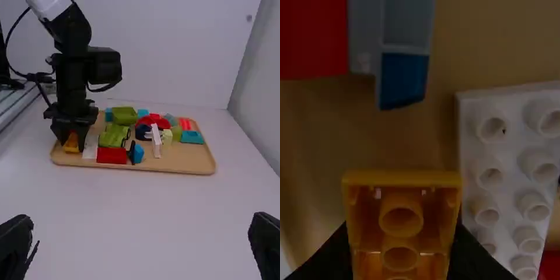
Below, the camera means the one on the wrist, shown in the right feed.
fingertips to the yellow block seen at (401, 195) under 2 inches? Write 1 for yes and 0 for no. 1
